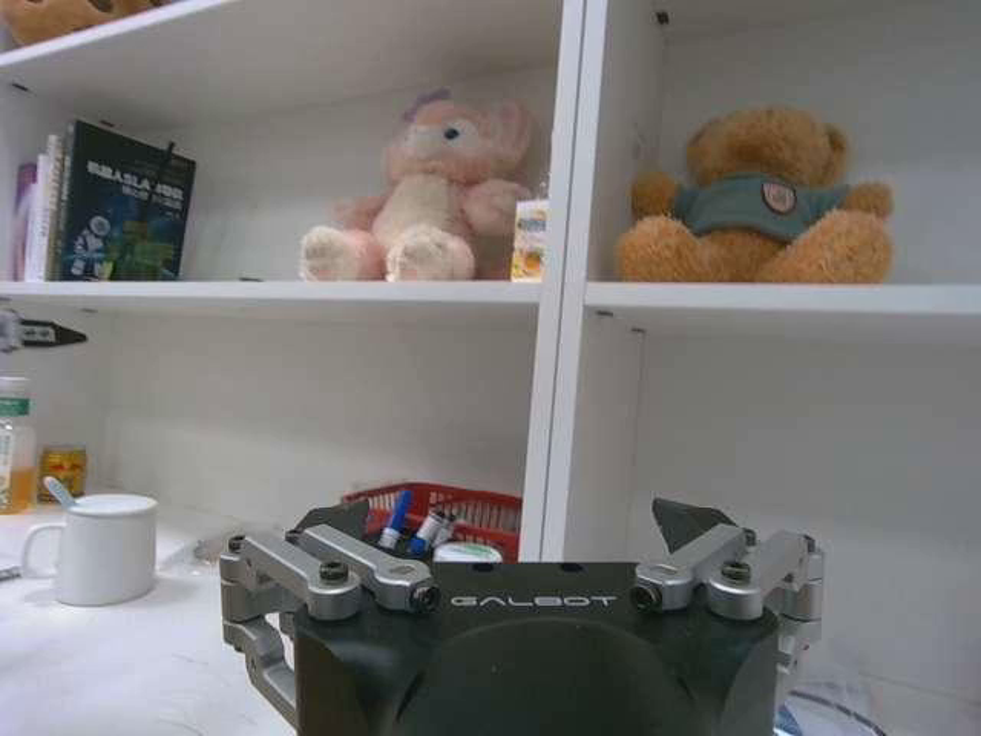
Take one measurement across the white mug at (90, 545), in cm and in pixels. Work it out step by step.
Real span ≈ 11.1 cm
Opposite edges: (90, 496), (90, 606)
Span in the image = 606 - 496 = 110 px
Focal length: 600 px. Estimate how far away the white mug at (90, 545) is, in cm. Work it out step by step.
Depth = focal length × real span / span in the image = 600 × 11.1 / 110 = 60.5 cm
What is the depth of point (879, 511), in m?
0.590
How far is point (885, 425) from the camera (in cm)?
59.0
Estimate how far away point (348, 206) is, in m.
0.730
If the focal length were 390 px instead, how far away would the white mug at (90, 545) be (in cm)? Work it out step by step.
Depth = focal length × real span / span in the image = 390 × 11.1 / 110 = 39.4 cm
